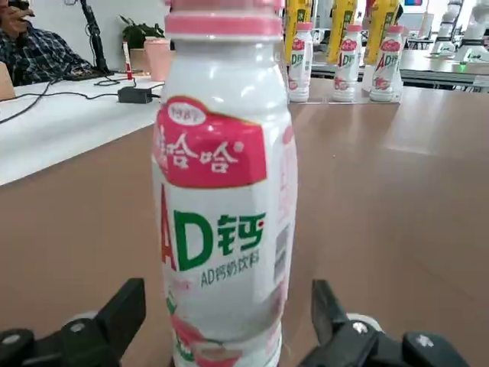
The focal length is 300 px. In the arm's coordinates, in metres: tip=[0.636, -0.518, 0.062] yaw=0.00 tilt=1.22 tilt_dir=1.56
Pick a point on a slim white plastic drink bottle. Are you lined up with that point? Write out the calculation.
Slim white plastic drink bottle: at (225, 158)
Where the gripper would land, going straight down: (231, 358)
Offset right in the image ≈ 0.001 m
Offset up in the image ≈ -0.024 m (as if seen from straight overhead; perspective puts the point's pixel above the landing spot)
Image right, in the arm's axes = (cos(yaw), sin(yaw)) = (cos(0.00), sin(0.00)) = (1.000, 0.000)
Image up, in the arm's axes = (-sin(yaw), cos(yaw)) = (0.000, 1.000)
Move = offset right × image right + offset up × image up = 0.001 × (1.000, 0.000) + (-0.024) × (0.000, 1.000) = (0.001, -0.024) m
Target = tip + move = (0.636, -0.518) + (0.001, -0.024) = (0.637, -0.542) m
Distance to move = √(0.001² + (-0.024)²) = 0.024 m
Lined up (within 0.02 m)? 0.024 ≥ 0.02, so no
